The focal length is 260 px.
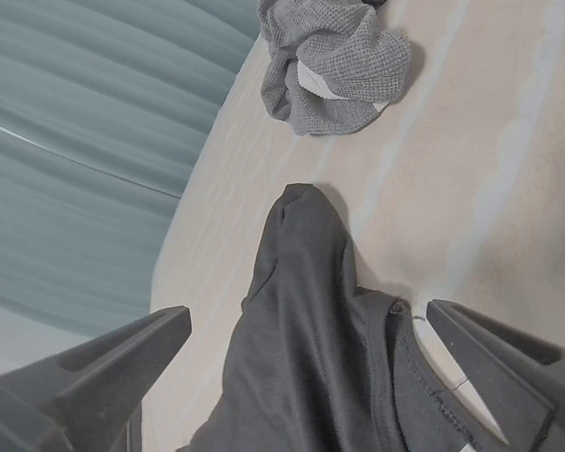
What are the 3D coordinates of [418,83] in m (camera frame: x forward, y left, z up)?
(0.149, -0.096, 0.098)

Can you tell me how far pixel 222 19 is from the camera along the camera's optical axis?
1011 millimetres

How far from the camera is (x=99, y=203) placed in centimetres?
137.7

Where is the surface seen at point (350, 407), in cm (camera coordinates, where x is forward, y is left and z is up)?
(12.7, -3.5, -10.0)

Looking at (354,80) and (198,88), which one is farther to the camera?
(198,88)

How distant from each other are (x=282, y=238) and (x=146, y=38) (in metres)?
1.354

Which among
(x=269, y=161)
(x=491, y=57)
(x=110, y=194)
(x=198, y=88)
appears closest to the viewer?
(x=491, y=57)

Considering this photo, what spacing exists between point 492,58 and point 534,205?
0.300ft

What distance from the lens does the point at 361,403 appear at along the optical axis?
12.7cm

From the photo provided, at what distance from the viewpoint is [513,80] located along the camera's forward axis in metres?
0.090

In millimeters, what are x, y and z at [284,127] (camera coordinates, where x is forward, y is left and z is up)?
(329, -1, 131)

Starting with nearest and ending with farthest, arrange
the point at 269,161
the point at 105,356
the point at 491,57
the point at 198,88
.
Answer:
the point at 105,356 → the point at 491,57 → the point at 269,161 → the point at 198,88

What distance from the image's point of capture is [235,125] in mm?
605

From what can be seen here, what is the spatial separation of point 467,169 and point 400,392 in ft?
0.392

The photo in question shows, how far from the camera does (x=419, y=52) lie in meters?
0.151

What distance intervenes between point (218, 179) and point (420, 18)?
500 mm

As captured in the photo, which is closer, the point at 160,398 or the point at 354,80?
the point at 354,80

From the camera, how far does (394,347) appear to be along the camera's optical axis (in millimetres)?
127

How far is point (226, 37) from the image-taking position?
1070mm

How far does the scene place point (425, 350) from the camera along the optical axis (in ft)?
0.372

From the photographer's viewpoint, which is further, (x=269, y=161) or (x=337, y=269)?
(x=269, y=161)

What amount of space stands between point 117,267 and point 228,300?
67.68 inches

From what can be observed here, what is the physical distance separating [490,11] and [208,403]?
491 mm
